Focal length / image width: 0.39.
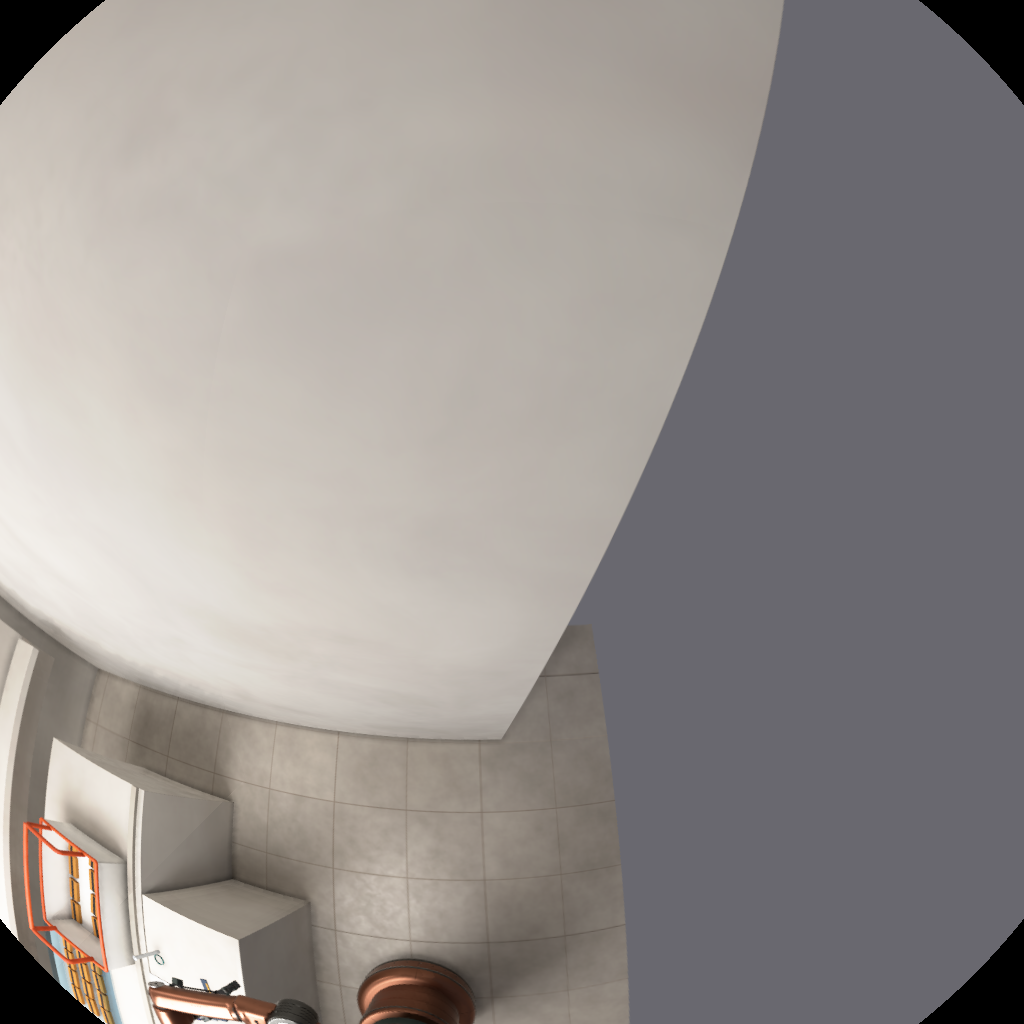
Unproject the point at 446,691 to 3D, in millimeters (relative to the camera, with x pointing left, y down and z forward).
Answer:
(167, 459, 928)

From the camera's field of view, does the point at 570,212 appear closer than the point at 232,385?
Yes

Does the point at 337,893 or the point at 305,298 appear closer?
the point at 305,298

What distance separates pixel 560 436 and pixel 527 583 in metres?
0.24

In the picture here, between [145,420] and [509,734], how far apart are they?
1.95 metres

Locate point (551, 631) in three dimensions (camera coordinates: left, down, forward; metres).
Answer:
(-0.066, 0.200, 0.636)

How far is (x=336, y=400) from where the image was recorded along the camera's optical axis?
27.9cm

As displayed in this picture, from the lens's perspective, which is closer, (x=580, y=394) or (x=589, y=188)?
(x=589, y=188)

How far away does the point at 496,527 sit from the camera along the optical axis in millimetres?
411

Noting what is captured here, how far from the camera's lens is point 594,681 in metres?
1.98

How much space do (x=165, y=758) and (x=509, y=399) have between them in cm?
263.2

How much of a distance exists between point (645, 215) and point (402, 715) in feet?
4.69

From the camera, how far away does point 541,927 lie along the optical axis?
3.579 feet

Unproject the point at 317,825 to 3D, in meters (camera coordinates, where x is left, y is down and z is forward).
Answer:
(0.935, 1.508, 1.307)

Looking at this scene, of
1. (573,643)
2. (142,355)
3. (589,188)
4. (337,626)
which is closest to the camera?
(589,188)

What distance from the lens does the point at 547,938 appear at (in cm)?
104.8

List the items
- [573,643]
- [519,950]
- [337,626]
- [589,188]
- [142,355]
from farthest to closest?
[573,643]
[519,950]
[337,626]
[142,355]
[589,188]

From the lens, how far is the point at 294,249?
0.605 ft

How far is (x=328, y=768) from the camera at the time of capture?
4.968 feet

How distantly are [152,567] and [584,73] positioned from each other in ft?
2.61

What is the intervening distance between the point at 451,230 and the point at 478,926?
224.9cm

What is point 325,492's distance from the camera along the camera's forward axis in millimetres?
357

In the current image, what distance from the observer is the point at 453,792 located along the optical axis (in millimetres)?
1536
